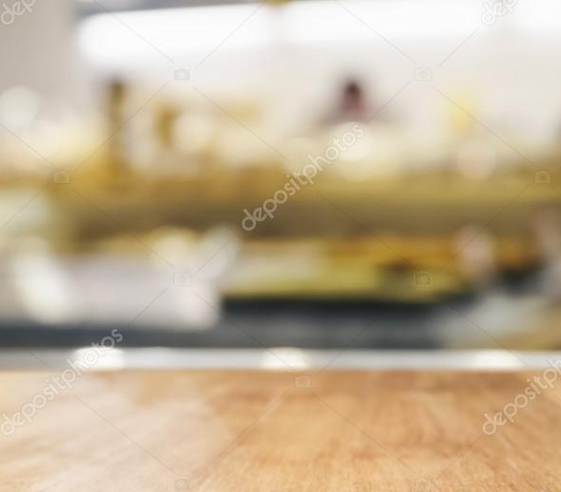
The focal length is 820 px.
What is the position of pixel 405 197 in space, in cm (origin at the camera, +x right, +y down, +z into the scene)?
(51, -20, 337)

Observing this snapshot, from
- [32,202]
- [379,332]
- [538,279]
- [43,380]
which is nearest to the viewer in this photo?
[43,380]

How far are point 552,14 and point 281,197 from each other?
144cm

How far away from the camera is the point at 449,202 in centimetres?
344

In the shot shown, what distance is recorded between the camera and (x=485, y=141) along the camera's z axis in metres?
3.41

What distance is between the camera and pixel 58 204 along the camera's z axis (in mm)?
3975

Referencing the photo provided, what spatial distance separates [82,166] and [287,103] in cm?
100

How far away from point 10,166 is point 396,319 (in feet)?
7.20

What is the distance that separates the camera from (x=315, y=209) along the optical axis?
3.80 m

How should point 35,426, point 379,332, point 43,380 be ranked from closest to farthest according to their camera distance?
point 35,426
point 43,380
point 379,332

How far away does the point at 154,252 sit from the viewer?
366 centimetres

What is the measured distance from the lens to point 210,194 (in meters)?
3.47

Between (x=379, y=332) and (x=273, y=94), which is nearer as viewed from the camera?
(x=379, y=332)

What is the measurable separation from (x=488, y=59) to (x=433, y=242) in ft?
3.12

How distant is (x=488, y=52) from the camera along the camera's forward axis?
3665 mm

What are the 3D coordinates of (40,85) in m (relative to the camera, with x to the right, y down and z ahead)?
(-1.22, -0.82, 4.10)

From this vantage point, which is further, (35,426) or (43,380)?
(43,380)

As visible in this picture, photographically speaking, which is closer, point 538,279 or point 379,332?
point 379,332

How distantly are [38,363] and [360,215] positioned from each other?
117 inches

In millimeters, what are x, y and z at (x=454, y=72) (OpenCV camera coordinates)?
(780, -778, 3677)

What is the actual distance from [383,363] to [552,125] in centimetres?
300

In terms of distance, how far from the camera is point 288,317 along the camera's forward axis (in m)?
2.52

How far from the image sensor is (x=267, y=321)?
8.16 feet
